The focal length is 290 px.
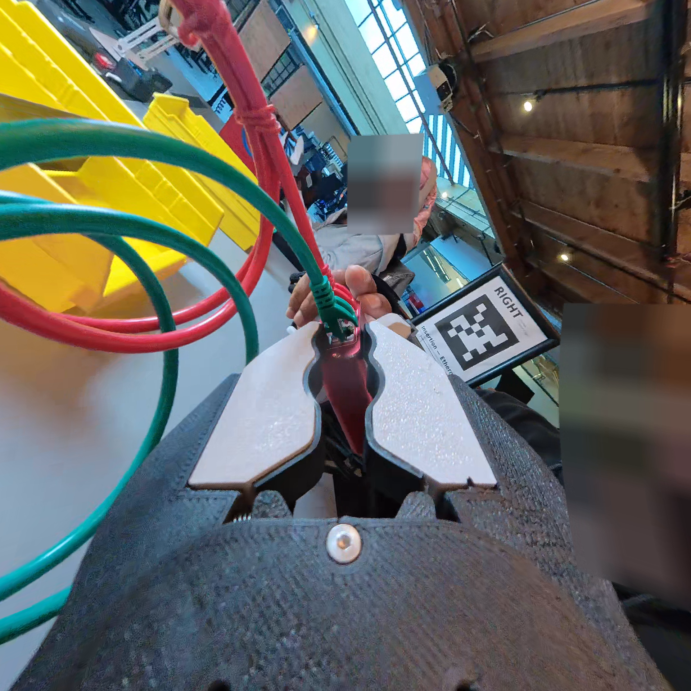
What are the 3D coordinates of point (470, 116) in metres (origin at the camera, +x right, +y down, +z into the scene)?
(1.898, -3.491, 4.412)

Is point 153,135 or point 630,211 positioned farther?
point 630,211

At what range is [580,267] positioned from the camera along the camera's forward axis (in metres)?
4.783

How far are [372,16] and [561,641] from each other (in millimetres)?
7108

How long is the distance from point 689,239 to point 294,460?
4.266 meters

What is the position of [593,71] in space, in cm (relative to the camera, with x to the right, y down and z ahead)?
(235.9, -261.3, 276.0)

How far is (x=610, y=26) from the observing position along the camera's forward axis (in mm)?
2151

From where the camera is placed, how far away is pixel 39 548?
0.523ft

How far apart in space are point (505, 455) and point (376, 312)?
13.9cm

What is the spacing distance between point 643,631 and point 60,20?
1.076 metres

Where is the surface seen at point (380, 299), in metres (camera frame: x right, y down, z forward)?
(0.024, -0.032, 0.204)

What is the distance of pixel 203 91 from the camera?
401.5 centimetres

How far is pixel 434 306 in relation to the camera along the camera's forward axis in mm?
812

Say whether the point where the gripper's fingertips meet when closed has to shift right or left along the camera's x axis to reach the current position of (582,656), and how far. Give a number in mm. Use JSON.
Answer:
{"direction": "right", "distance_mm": 32}

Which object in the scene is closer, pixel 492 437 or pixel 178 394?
pixel 492 437

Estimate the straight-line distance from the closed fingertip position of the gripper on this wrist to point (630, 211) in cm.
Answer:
491.1

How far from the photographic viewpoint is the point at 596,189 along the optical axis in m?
3.615

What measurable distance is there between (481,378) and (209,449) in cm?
78.3

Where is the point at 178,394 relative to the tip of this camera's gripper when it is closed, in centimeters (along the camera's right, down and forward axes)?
(-16.6, 5.8, 14.3)

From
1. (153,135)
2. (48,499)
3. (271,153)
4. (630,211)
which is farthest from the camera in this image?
(630,211)

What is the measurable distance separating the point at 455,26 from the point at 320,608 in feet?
19.208

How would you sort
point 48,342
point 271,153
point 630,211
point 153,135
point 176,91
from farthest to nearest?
point 630,211 > point 176,91 > point 48,342 > point 271,153 > point 153,135

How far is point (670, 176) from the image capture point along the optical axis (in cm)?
226.7

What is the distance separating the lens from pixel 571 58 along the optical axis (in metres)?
2.864

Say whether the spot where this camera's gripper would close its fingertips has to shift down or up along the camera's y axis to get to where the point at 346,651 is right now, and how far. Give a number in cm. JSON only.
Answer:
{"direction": "down", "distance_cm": 5.0}

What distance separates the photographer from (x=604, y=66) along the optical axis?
2.651 m

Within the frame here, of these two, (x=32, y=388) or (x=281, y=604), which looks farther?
(x=32, y=388)
